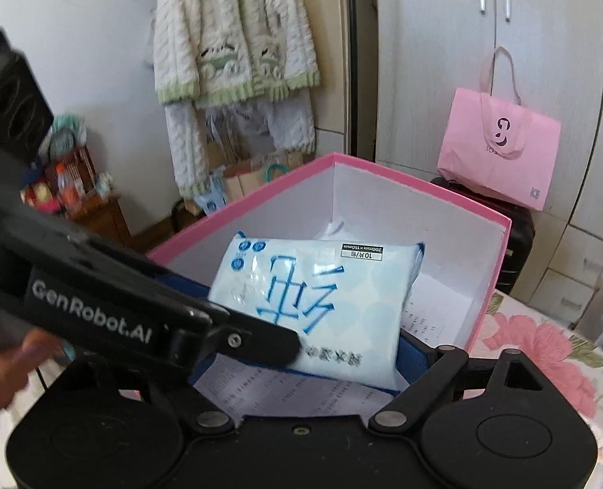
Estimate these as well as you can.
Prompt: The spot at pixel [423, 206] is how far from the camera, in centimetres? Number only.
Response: 28.0

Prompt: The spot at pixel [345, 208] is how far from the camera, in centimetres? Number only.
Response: 35.5

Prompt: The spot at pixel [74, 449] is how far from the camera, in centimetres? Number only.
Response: 3.4

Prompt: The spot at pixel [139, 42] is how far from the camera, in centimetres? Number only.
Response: 98.4

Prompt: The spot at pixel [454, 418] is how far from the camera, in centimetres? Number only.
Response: 4.8

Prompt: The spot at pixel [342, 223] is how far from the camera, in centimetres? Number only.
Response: 36.8

